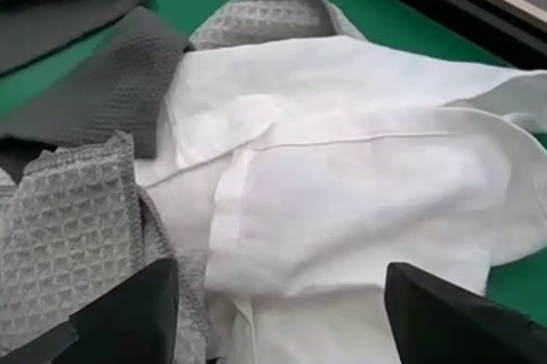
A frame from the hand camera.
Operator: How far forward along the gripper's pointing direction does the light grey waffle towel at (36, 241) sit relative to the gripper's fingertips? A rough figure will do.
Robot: 3 inches
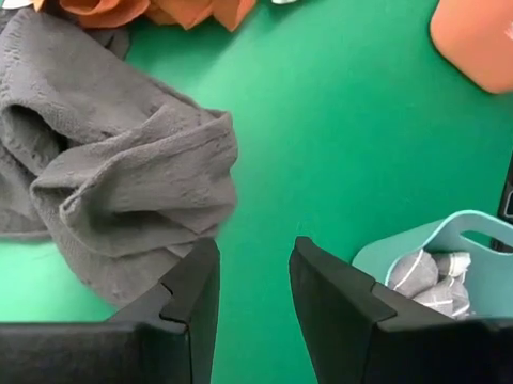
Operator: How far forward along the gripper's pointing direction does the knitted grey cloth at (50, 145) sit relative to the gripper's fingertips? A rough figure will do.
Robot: 6 inches
